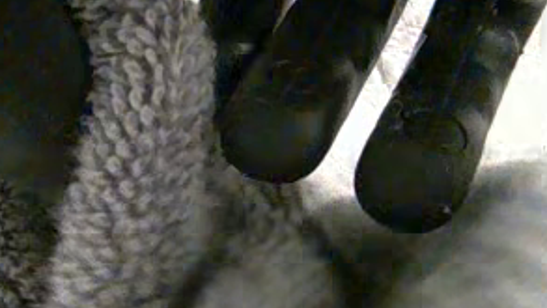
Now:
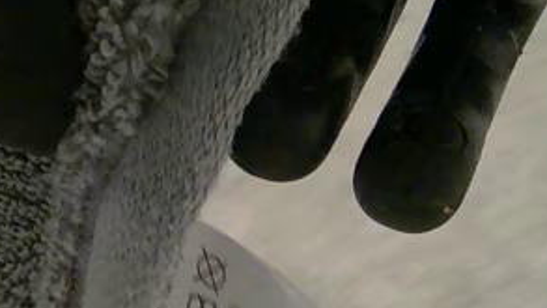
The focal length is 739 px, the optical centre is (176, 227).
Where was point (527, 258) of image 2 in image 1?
out of view
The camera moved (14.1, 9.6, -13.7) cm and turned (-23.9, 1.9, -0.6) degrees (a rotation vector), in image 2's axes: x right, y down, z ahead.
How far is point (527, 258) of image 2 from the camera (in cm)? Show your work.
Match in image 1: out of view, so can't triangulate
Depth ≈ 62.2 cm
